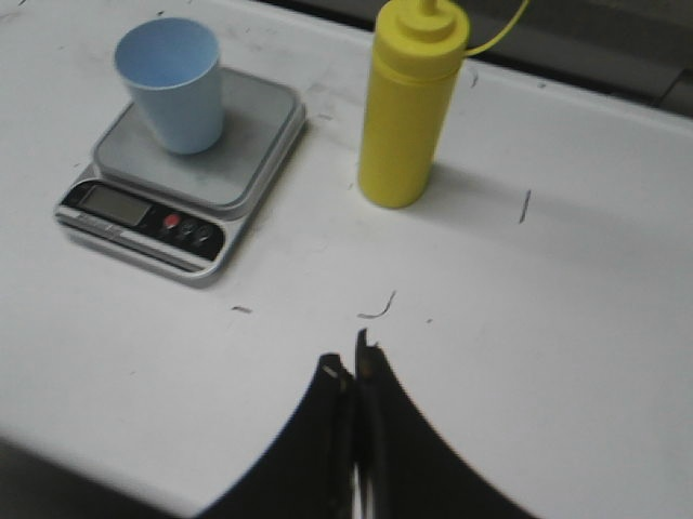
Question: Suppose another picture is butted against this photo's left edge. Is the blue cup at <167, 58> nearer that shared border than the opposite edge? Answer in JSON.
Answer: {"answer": "yes"}

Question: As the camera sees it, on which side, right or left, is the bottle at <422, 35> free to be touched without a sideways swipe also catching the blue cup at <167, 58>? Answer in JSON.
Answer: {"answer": "right"}

